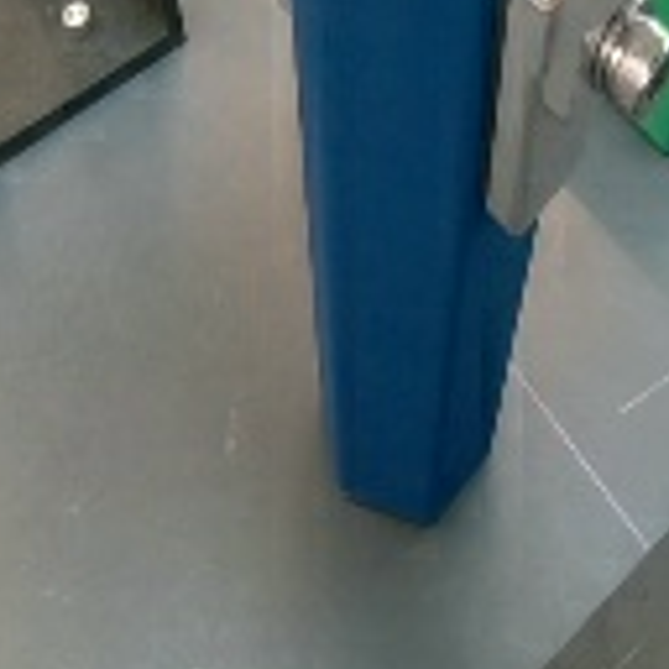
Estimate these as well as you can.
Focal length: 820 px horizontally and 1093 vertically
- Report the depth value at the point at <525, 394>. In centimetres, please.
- 23.8 centimetres
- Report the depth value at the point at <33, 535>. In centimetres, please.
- 23.1 centimetres
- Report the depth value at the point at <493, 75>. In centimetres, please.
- 11.7 centimetres
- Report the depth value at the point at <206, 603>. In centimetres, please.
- 22.0 centimetres
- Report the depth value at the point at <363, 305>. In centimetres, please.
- 16.1 centimetres
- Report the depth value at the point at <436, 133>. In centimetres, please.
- 12.4 centimetres
